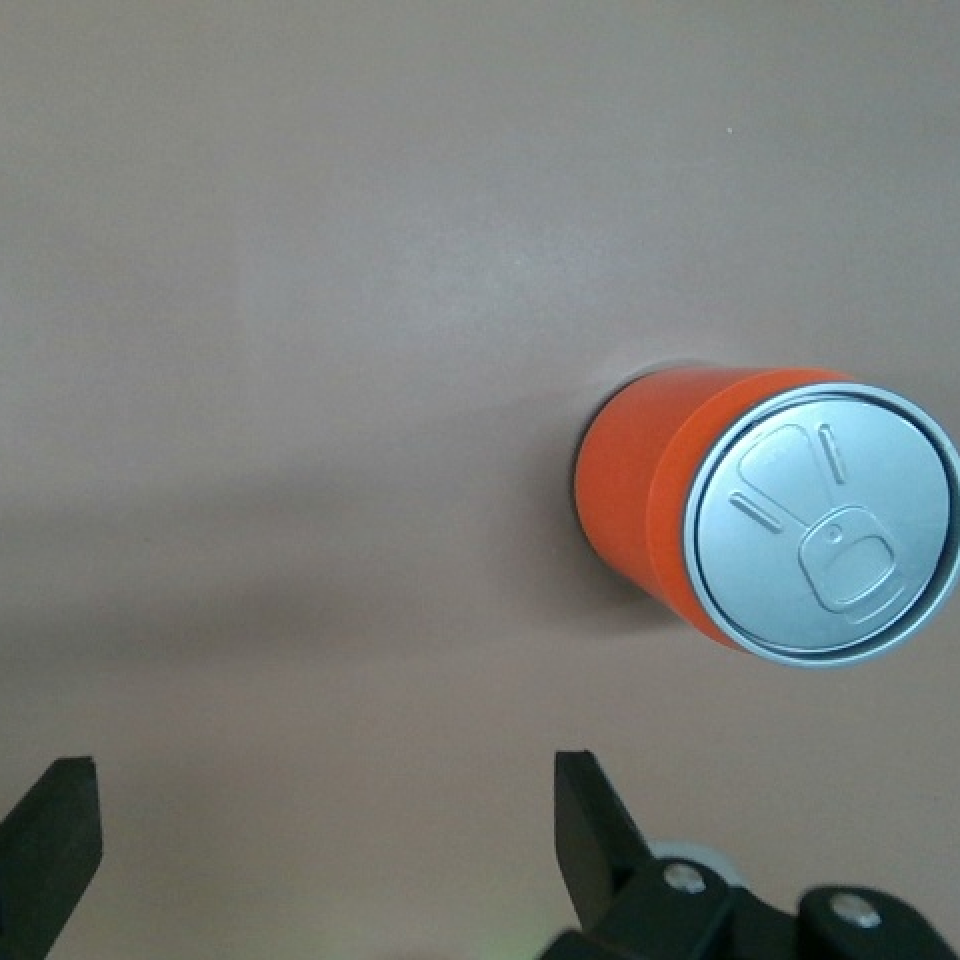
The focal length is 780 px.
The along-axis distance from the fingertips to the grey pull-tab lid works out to 269 mm.
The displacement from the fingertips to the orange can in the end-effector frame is 244 mm right, 14 mm up and 270 mm forward.
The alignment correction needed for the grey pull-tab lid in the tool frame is 266 mm right and 8 mm up.
